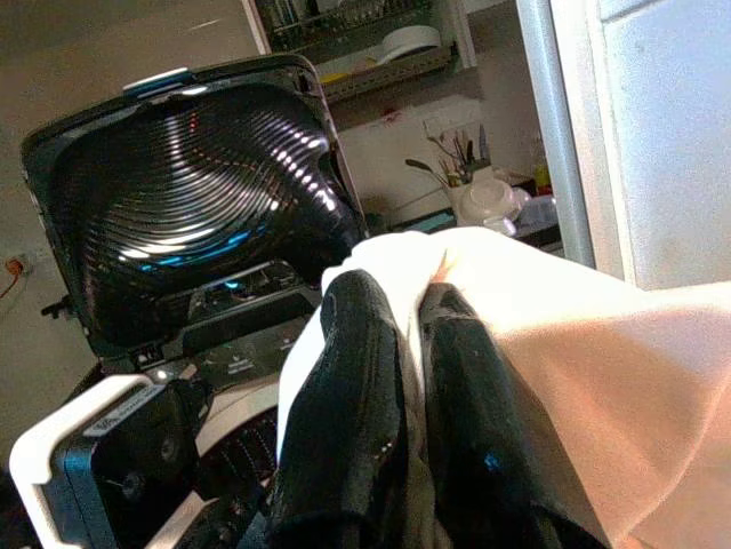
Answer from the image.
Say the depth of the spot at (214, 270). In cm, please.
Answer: 75.4 cm
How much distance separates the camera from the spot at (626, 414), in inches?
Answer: 2.9 in
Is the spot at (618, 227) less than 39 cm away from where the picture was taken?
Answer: yep
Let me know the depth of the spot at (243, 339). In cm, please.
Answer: 80.6 cm
